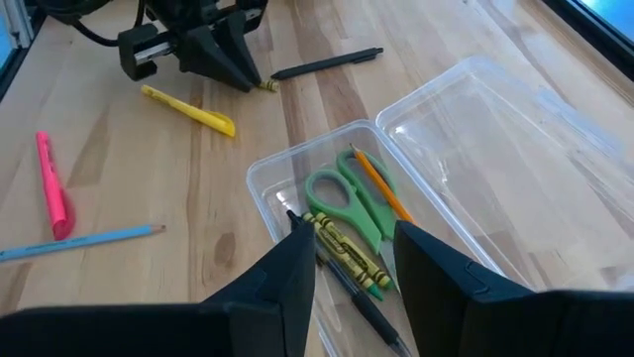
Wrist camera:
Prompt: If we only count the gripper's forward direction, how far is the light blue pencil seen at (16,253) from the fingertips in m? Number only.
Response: 0.129

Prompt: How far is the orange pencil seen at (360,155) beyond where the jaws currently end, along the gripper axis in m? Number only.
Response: 0.202

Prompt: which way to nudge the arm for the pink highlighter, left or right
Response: left

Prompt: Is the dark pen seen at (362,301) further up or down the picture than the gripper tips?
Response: down

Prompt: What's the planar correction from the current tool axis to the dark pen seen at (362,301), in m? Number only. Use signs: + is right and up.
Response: (+0.018, -0.107)

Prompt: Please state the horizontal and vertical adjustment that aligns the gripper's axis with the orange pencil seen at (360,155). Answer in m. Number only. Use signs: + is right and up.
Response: (+0.025, -0.029)

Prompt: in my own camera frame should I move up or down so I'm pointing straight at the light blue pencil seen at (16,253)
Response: down

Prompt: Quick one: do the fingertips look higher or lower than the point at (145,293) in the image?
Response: higher

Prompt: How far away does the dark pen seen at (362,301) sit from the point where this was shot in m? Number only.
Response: 0.232

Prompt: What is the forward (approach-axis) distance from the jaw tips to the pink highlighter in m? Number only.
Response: 0.159

